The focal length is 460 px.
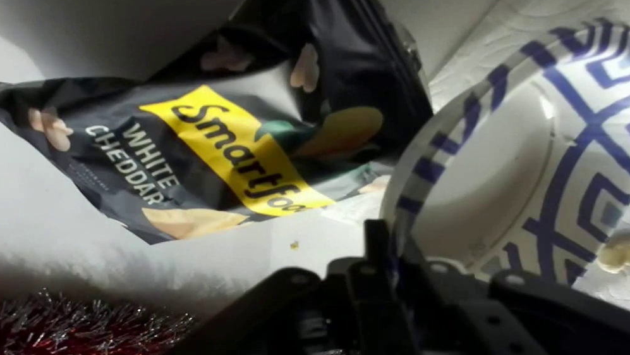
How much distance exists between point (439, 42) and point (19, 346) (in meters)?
0.341

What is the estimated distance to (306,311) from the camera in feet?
0.369

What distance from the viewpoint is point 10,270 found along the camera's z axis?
0.311 m

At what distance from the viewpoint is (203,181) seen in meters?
0.175

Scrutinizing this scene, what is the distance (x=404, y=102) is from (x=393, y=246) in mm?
48

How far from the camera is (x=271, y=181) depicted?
177 millimetres

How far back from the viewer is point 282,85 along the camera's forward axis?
0.151m

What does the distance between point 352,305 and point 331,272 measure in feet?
0.094

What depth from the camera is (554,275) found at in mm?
193

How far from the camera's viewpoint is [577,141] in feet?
0.606

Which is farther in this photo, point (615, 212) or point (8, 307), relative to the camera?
point (8, 307)

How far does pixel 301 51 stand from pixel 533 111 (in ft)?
0.317

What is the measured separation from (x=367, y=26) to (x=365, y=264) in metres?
0.072

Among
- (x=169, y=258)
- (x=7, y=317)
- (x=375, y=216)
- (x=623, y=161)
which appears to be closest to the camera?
(x=623, y=161)

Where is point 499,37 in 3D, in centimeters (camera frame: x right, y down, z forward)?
(7.6, -5.7, 19.6)

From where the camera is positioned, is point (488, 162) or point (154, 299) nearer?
point (488, 162)

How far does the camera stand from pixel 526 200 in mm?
196

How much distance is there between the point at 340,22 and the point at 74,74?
133mm

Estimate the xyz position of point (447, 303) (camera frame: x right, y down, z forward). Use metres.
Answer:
(0.031, 0.030, 0.109)

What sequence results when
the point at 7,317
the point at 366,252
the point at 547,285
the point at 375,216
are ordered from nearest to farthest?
the point at 547,285, the point at 366,252, the point at 375,216, the point at 7,317

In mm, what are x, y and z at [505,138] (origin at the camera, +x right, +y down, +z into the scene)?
(75, -15, 188)

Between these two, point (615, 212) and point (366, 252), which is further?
point (615, 212)

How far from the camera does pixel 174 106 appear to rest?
15.3 centimetres
